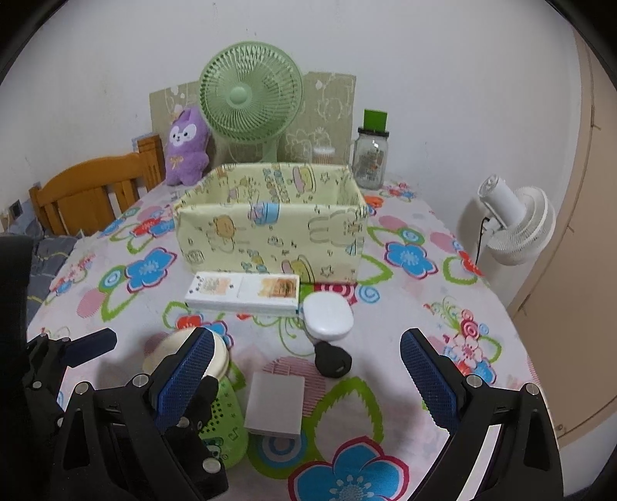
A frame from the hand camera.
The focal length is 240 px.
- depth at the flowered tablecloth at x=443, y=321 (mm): 227
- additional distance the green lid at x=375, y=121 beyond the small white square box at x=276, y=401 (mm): 281
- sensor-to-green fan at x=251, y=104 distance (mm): 342
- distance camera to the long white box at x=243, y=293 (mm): 230
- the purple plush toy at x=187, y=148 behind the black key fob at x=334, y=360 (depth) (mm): 302
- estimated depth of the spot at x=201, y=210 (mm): 204
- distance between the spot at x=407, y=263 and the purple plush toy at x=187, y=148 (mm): 556
